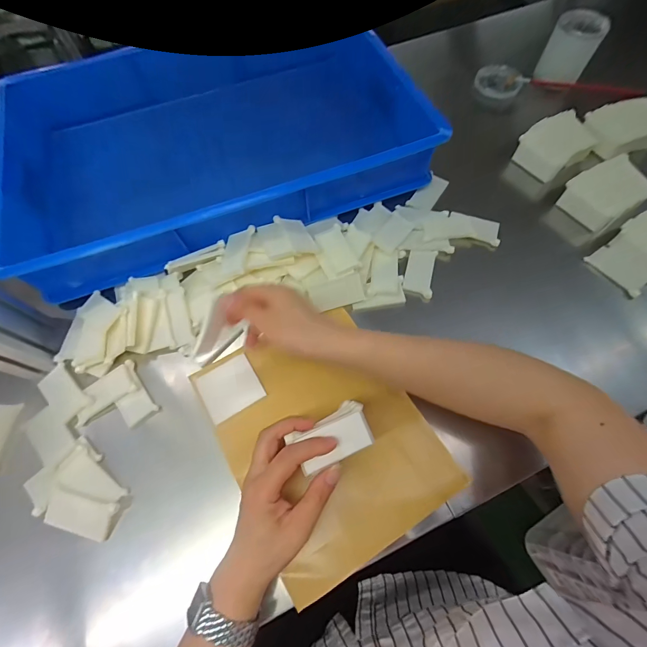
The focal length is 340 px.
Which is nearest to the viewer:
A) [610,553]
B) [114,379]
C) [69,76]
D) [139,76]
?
[610,553]

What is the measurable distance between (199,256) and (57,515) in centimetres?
32.4

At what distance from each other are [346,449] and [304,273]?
23.0 cm

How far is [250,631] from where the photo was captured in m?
0.274

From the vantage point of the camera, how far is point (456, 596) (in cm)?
37.5

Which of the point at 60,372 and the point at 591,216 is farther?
the point at 591,216

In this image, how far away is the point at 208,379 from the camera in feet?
1.320

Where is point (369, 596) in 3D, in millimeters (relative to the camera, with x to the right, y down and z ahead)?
(55, 326, 402)

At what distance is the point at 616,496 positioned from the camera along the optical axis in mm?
217

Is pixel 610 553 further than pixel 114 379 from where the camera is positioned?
No

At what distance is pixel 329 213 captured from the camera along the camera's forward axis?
501mm

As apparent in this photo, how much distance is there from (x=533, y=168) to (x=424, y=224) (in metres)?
0.223

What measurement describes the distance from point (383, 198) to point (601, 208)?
313 mm

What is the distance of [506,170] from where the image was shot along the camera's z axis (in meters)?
0.582

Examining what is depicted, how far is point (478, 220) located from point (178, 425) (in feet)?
1.767

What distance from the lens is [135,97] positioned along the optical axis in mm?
626

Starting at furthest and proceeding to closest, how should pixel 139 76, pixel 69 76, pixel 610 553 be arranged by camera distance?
pixel 139 76 → pixel 69 76 → pixel 610 553

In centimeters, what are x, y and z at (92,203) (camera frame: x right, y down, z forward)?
(-35.6, -18.4, 51.9)

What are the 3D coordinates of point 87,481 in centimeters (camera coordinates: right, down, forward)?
(-24.9, 16.6, 35.5)

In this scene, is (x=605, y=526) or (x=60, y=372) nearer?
(x=605, y=526)

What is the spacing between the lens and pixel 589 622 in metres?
0.191

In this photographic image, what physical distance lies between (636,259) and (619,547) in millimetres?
403

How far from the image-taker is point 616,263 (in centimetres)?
47.4
